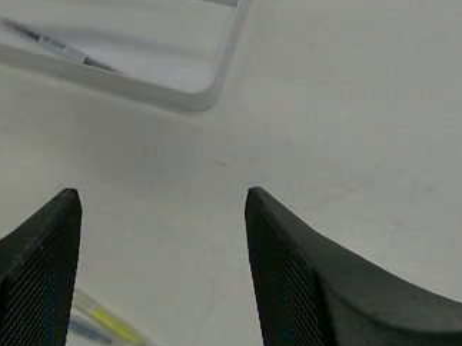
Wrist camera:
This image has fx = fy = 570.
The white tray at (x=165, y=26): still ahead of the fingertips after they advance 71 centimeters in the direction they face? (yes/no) no
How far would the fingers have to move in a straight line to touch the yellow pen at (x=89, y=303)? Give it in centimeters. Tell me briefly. The gap is 29.4 centimeters.
